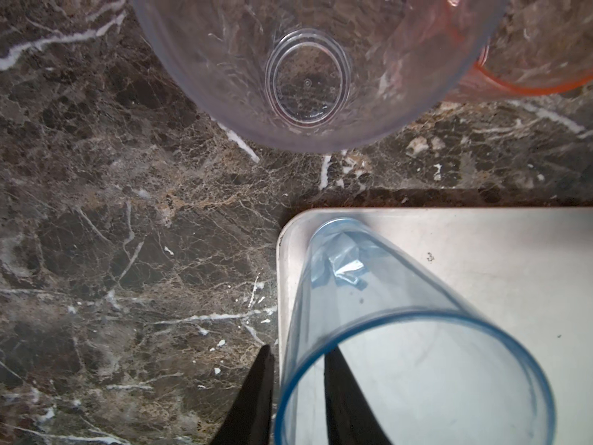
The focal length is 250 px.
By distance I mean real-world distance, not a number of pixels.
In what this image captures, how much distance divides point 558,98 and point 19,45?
0.398 m

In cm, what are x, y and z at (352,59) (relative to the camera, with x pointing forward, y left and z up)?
(17.7, -4.0, 11.0)

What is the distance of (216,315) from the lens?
23.5 centimetres

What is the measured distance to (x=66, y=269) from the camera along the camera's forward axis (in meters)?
0.227

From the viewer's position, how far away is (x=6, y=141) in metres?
0.199

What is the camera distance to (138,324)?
9.46 inches

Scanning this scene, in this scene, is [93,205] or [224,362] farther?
[224,362]

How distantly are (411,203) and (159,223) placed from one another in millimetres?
210

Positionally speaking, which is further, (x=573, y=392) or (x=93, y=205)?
(x=573, y=392)

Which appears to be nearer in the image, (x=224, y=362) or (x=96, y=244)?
(x=96, y=244)

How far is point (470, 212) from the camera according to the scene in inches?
7.72

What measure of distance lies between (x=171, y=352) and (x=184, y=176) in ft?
0.536

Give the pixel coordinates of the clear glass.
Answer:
[295, 77]

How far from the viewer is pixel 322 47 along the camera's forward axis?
175mm

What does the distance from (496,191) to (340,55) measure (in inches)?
6.18

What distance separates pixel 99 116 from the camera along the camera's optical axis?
19.2 centimetres

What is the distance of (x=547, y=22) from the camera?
0.167 meters

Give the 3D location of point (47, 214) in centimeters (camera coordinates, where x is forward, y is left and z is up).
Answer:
(21.4, 21.4, 0.7)
